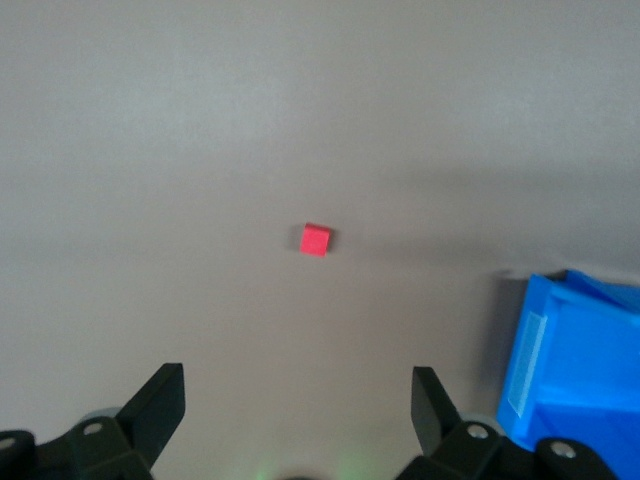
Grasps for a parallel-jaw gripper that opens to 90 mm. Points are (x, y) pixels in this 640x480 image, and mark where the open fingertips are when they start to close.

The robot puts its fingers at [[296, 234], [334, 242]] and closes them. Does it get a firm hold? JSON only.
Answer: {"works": true}

